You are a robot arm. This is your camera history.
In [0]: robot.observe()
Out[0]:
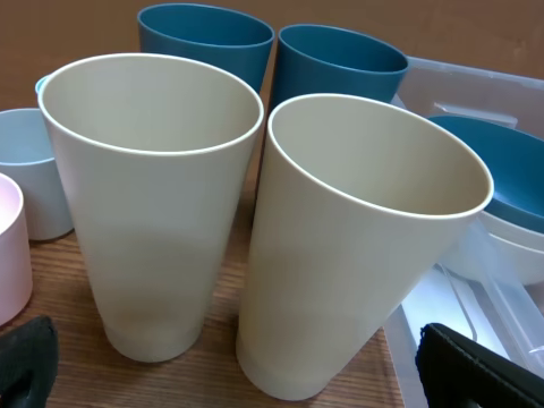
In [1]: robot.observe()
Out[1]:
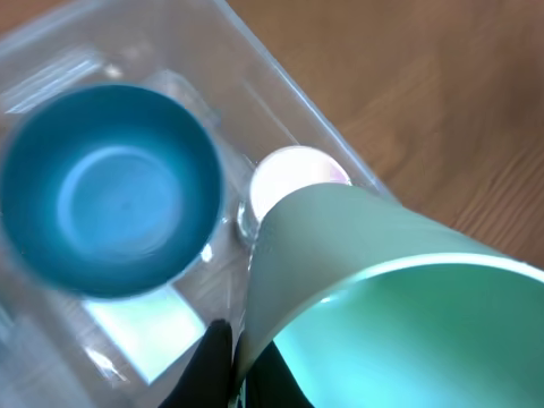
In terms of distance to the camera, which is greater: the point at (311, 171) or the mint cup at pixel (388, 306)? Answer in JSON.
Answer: {"estimate": "point at (311, 171)"}
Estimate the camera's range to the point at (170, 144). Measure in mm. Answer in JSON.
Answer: {"estimate_mm": 328}
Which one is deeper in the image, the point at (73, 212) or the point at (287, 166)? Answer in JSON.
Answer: {"estimate": "point at (73, 212)"}
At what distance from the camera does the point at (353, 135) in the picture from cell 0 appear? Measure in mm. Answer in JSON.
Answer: {"estimate_mm": 193}
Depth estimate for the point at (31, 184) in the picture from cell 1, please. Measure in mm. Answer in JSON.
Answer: {"estimate_mm": 278}
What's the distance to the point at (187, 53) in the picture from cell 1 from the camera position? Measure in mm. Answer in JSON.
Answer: {"estimate_mm": 341}
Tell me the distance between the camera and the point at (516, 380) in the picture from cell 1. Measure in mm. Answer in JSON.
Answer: {"estimate_mm": 98}
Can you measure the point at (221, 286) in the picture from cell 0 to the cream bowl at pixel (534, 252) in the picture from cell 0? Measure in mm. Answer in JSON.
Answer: {"estimate_mm": 229}
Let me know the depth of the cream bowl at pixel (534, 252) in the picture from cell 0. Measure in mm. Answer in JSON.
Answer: {"estimate_mm": 279}
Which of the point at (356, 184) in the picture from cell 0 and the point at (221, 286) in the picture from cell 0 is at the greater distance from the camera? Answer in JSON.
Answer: {"estimate": "point at (221, 286) in the picture from cell 0"}
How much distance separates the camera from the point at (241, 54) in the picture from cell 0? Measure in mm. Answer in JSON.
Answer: {"estimate_mm": 212}
